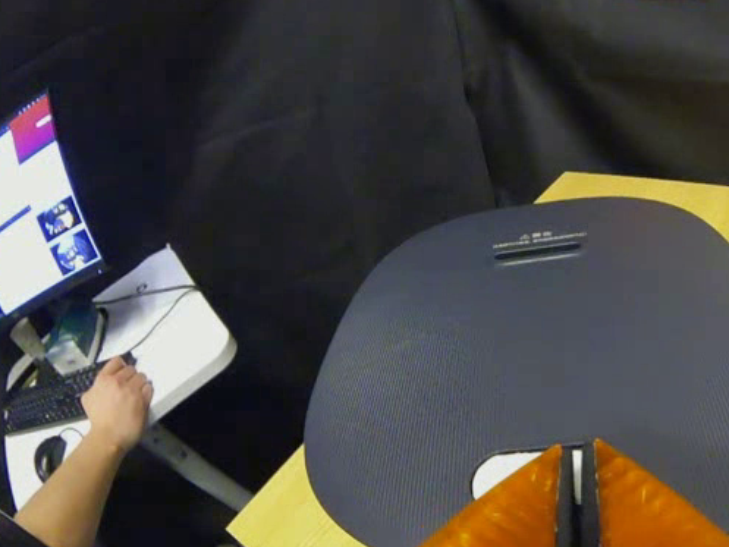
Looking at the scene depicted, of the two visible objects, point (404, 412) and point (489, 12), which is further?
point (489, 12)

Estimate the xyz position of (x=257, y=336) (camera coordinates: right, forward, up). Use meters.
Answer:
(-0.250, 1.030, -0.153)

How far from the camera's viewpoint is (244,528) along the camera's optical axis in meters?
0.353

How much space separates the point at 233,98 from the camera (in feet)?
2.578

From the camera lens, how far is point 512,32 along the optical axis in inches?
26.70

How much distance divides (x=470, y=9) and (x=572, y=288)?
75.8 cm

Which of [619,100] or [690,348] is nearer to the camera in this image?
[690,348]

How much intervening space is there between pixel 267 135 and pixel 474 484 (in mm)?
809

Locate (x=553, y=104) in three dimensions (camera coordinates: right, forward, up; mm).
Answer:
(302, 705, 334)

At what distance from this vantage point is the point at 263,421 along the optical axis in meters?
0.978

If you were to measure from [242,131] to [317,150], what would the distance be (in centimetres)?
15.3

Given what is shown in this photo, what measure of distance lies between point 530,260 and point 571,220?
3.9 cm

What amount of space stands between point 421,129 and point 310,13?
337 mm

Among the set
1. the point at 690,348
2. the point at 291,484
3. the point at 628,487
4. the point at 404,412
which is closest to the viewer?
the point at 628,487

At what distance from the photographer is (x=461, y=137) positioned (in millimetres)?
856

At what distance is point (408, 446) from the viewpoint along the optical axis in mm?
158

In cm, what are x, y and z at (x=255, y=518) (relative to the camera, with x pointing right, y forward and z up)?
(-12.3, 35.8, -23.1)

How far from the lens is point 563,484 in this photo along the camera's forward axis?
0.342ft

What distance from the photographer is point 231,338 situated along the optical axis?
0.575 meters

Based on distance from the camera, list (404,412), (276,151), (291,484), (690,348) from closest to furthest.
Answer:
(690,348) < (404,412) < (291,484) < (276,151)

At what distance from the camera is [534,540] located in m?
0.084

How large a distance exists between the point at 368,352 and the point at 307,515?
235 mm

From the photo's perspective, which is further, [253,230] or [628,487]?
[253,230]
